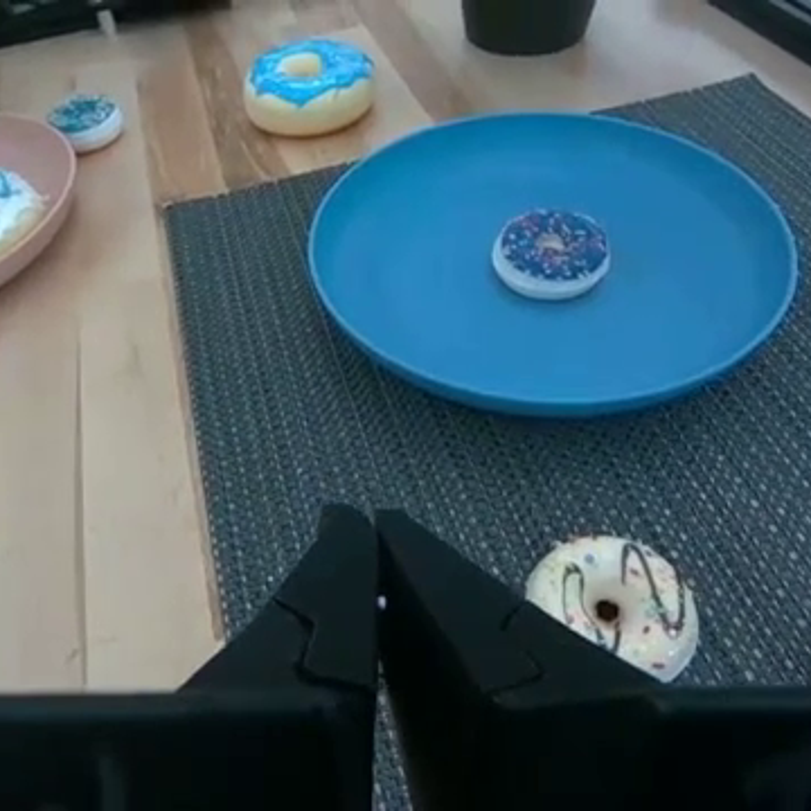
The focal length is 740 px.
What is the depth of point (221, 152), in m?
0.445
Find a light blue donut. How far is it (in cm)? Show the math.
Location: (348, 66)
Opposite edges: (255, 89), (360, 49)
Size in pixels = √((360 - 255)² + (89 - 49)²) = 112 px
True size ≈ 7.0 cm
Depth = focal length × true size / size in pixels = 740 × 7.0 / 112 = 46.2 cm
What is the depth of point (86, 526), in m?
0.278
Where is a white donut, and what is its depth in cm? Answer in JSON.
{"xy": [602, 584], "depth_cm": 22.4}
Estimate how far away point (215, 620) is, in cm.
24.8
